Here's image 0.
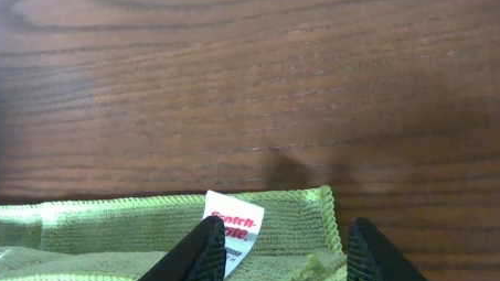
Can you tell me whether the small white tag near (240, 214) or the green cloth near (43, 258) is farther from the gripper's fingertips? The green cloth
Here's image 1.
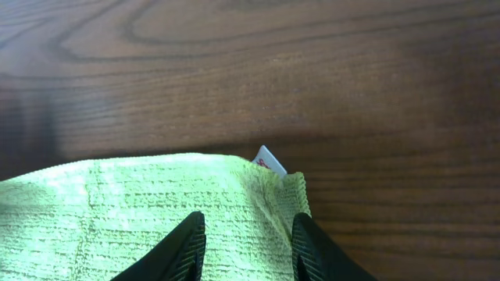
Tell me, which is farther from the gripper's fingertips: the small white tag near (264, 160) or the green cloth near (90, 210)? The green cloth
